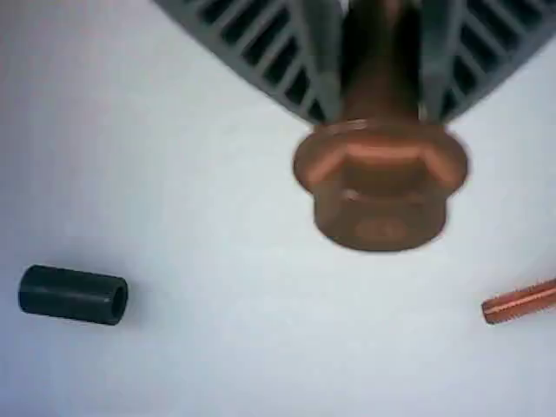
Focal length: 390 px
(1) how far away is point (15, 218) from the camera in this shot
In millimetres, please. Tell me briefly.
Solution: Close to 293 mm.
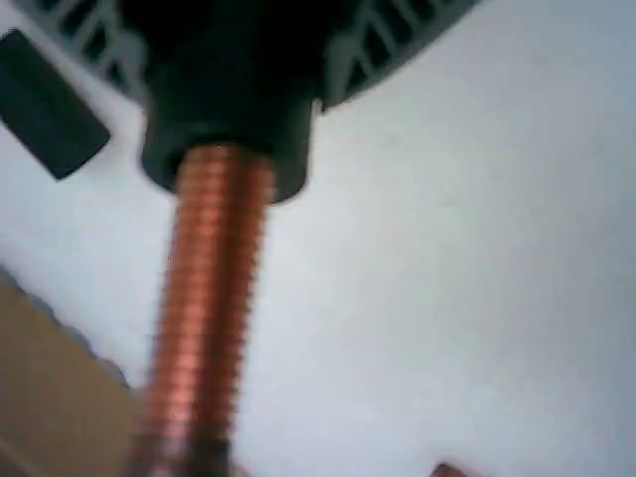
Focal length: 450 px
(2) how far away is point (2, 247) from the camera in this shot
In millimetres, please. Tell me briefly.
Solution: Close to 252 mm.
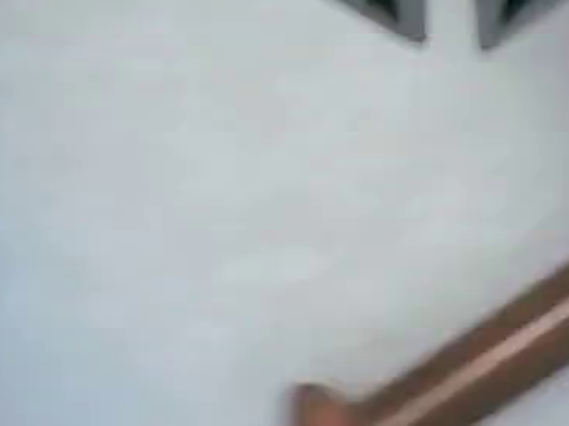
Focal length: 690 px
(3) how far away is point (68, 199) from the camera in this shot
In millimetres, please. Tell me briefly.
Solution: Close to 175 mm.
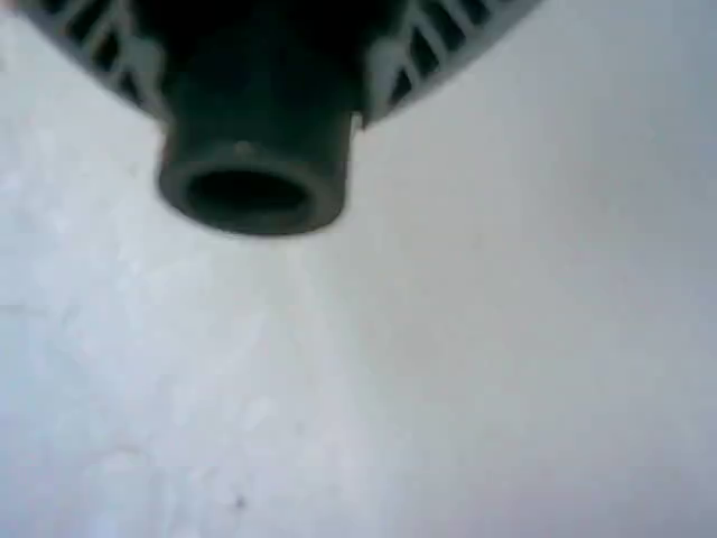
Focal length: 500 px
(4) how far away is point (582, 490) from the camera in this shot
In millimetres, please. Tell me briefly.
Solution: Close to 193 mm.
